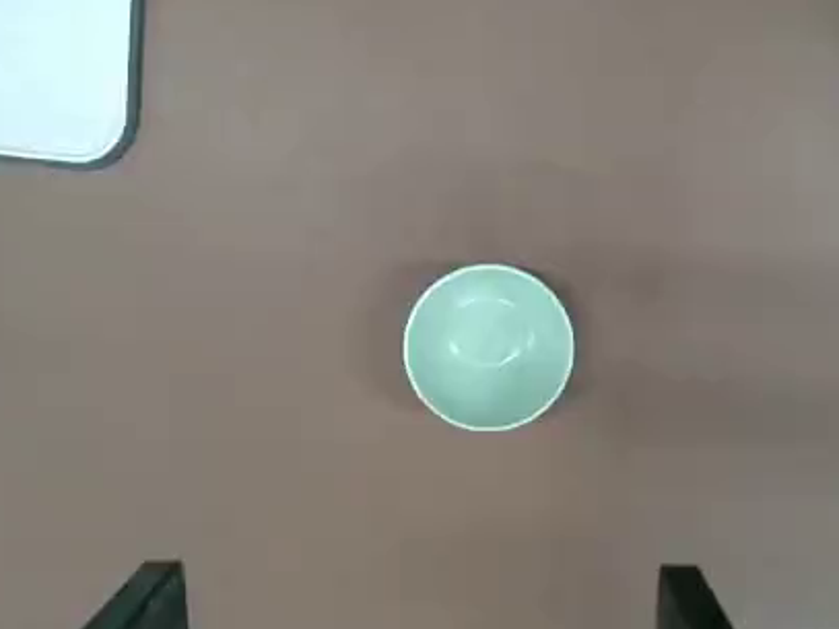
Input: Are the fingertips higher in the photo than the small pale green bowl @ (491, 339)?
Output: No.
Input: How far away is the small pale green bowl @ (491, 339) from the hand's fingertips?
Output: Approximately 44.8 centimetres.
